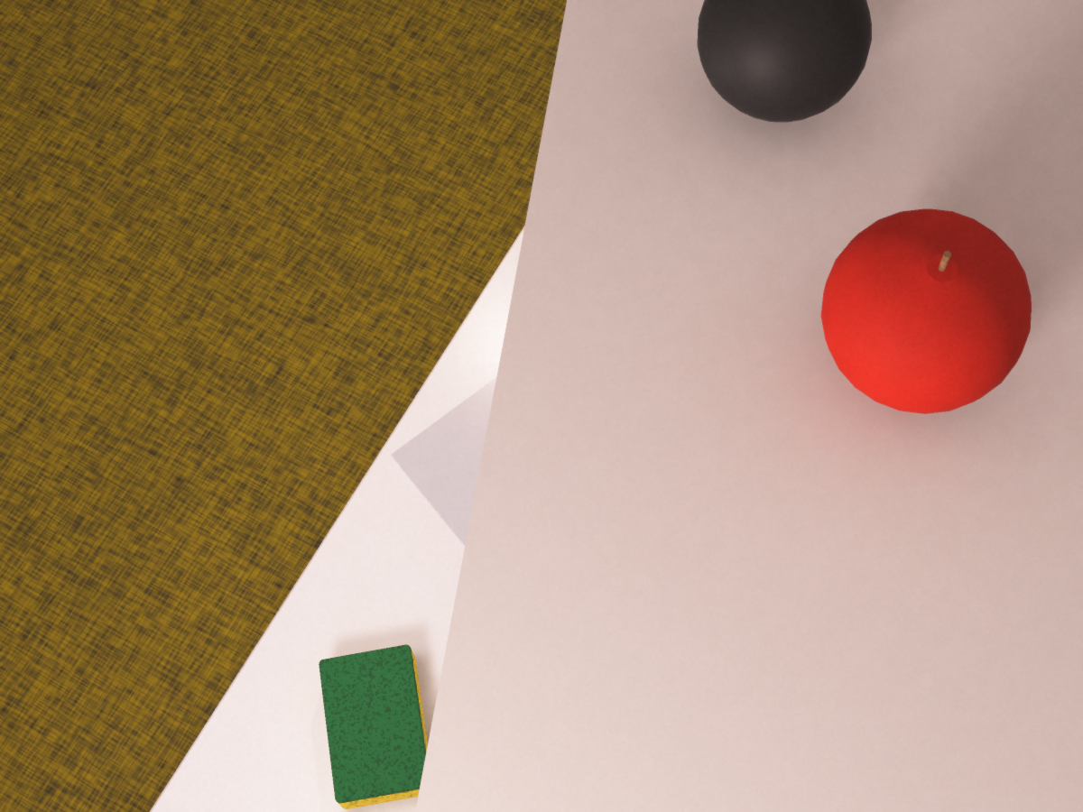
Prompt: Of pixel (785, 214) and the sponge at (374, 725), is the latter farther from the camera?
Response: Yes

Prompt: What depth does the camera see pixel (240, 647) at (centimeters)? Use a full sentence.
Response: The camera is separated from pixel (240, 647) by 195 centimetres.

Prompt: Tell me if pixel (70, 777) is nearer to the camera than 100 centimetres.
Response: No

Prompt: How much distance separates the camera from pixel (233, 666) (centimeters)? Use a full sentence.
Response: The camera is separated from pixel (233, 666) by 194 centimetres.

